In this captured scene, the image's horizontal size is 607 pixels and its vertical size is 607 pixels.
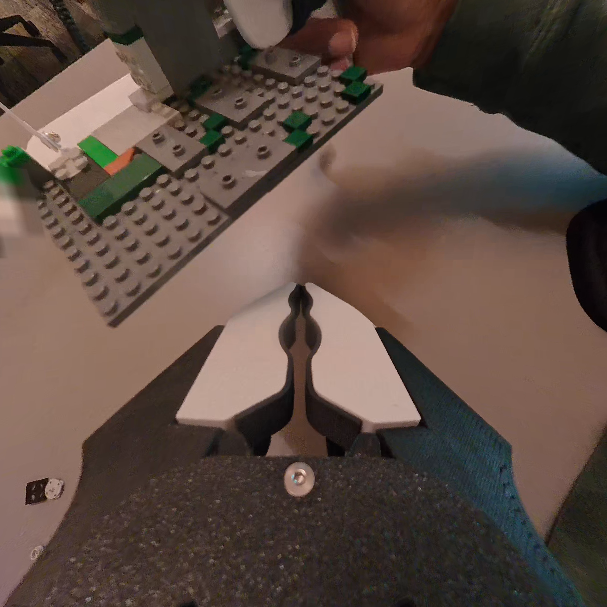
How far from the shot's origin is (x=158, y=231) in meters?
0.086

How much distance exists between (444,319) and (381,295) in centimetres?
5.5

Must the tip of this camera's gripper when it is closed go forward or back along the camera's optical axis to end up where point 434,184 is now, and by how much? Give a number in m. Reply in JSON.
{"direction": "forward", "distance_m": 0.105}

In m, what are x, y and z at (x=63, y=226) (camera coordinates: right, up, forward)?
(-0.092, 0.029, 0.097)

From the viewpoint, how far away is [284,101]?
0.338 ft

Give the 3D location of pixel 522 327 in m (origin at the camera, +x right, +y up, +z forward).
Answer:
(0.177, -0.019, 0.206)

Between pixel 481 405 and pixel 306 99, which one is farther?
pixel 481 405

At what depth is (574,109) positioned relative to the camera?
162mm

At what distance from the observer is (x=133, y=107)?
120 millimetres

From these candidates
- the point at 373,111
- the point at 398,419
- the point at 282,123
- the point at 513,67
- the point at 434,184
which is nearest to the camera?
the point at 398,419

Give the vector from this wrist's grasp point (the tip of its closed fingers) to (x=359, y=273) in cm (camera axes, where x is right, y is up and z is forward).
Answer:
(5.3, 1.9, 9.0)

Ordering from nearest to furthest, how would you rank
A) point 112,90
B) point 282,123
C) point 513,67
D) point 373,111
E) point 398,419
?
1. point 398,419
2. point 282,123
3. point 513,67
4. point 373,111
5. point 112,90

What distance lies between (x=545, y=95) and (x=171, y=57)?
0.721 feet

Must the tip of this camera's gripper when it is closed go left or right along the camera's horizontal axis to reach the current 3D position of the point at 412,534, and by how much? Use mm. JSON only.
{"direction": "right", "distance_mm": 20}

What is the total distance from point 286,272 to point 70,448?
0.791 feet

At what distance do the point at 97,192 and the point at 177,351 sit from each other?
165mm

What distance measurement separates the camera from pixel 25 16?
166.6 cm

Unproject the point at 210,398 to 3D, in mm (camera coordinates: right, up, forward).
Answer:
(-25, -25, 68)

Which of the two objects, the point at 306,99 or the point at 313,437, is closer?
the point at 306,99

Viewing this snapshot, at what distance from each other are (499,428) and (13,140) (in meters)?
0.623

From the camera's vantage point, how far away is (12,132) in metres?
0.337

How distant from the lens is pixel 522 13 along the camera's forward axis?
140 mm

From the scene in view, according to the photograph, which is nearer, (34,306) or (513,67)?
(513,67)

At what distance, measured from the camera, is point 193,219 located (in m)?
0.085

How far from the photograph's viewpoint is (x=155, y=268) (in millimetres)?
77

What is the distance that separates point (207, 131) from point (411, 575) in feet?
0.463

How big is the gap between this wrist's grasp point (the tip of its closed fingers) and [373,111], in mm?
258
